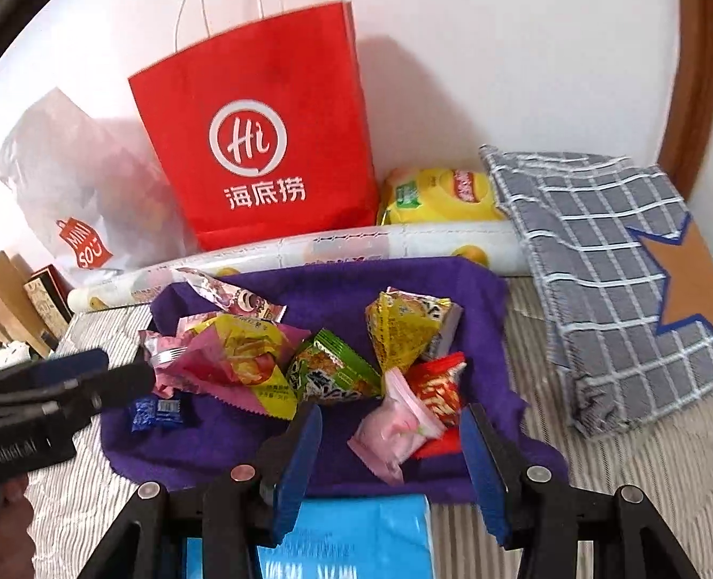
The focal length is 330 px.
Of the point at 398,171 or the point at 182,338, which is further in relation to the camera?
the point at 398,171

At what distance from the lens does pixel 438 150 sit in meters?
0.40

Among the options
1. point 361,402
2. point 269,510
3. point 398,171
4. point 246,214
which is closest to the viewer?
point 269,510

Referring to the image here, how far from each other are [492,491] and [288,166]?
31.7 centimetres

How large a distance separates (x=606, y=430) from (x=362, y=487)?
6.78 inches

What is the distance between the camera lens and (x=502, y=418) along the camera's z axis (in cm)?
18.2

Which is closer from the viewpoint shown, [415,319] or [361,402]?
[415,319]

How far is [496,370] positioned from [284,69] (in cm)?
29.8

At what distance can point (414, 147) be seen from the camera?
39.9cm

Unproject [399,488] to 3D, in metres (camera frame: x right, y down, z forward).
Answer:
(0.023, 0.114, 0.163)

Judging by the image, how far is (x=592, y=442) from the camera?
18.3 cm

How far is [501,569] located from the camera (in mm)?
138

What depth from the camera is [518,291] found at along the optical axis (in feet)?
1.00

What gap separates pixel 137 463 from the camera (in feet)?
0.62

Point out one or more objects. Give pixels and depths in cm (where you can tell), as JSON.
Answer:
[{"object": "pale pink snack packet", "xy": [392, 433], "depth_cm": 18.5}, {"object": "striped quilted mattress", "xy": [676, 478]}]

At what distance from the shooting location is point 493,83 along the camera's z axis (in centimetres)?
32.4

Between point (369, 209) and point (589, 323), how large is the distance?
24.1cm

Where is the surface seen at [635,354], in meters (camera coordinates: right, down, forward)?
(0.227, 0.047, 0.194)
